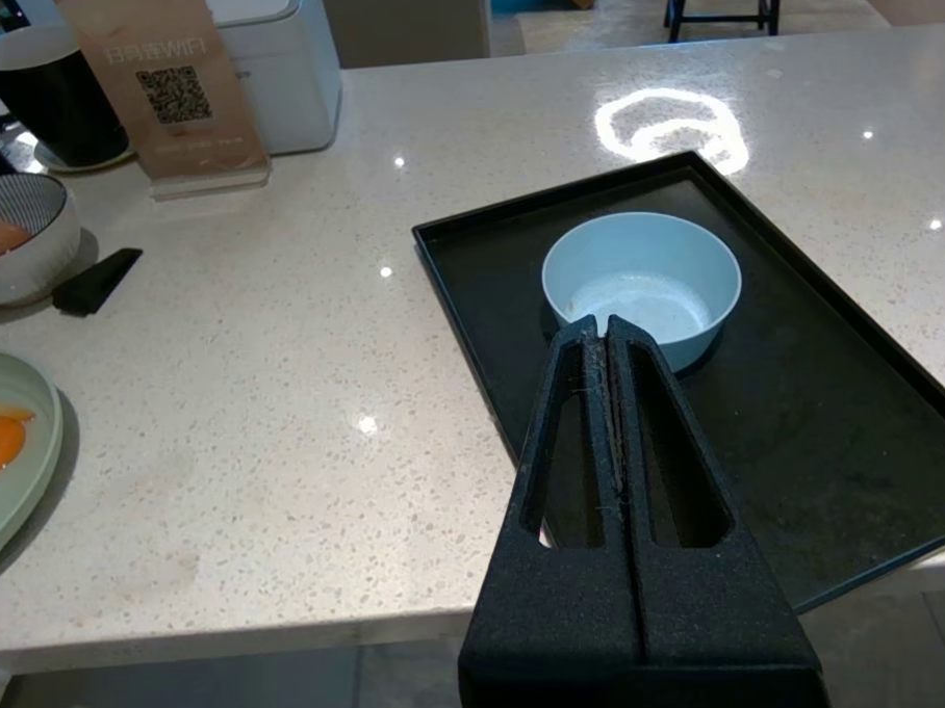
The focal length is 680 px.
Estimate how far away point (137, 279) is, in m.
0.509
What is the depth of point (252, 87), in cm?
55.5
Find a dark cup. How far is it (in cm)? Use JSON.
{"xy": [55, 86], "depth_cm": 55.1}
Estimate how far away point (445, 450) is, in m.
0.396
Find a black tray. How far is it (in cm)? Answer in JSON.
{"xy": [845, 428], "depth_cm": 38.7}
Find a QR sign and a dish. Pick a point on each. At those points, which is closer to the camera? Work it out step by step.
QR sign: at (174, 86), depth ≈ 52.7 cm
Dish: at (642, 283), depth ≈ 47.0 cm
Depths: 47.0 < 52.7
Answer: dish
